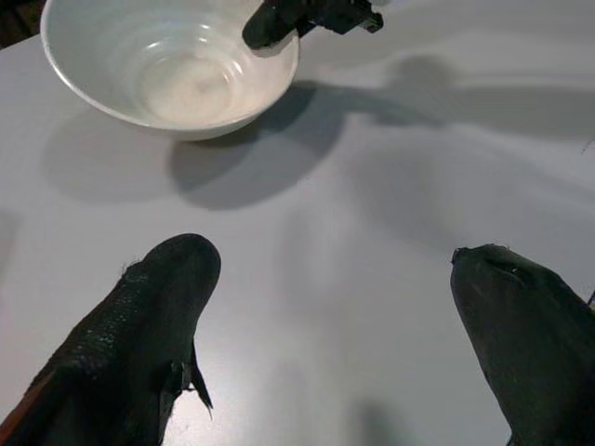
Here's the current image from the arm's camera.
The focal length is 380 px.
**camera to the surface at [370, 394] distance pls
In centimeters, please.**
Estimated at 23.0 cm.

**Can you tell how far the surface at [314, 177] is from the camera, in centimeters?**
Close to 32.4 cm.

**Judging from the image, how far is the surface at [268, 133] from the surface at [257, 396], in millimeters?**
About 223 mm.

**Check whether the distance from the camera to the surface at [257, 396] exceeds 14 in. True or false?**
false

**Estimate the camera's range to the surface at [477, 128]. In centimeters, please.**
The surface at [477, 128] sits about 34.8 cm away.

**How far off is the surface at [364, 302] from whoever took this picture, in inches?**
Depth: 10.3 in.

